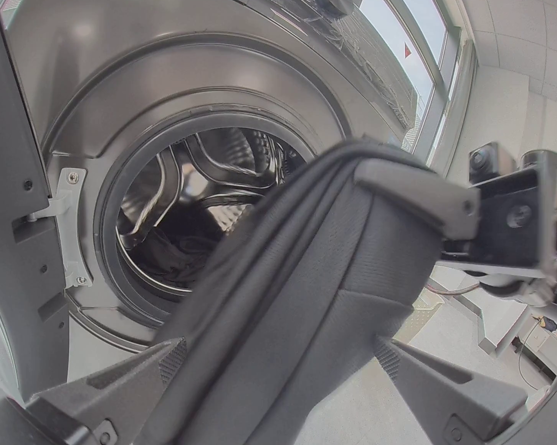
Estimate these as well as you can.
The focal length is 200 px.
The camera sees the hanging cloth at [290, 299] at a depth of 3.7 in.
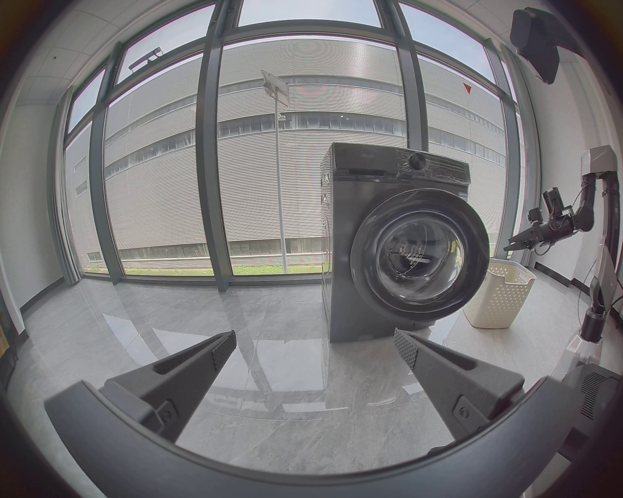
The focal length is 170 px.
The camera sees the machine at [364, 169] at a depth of 18.6 in.
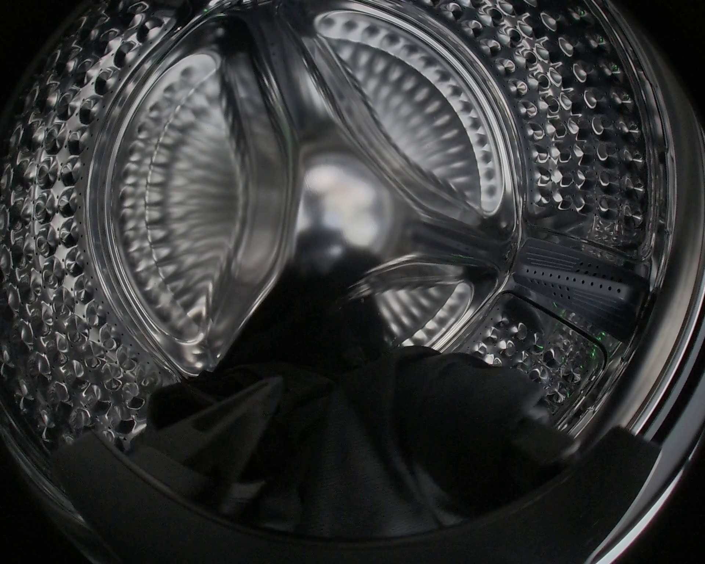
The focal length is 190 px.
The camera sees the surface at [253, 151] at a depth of 4.0 in.
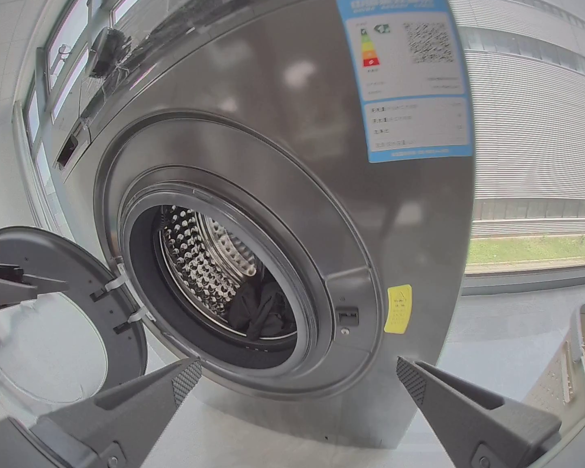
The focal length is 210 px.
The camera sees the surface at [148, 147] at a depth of 7.1 in.
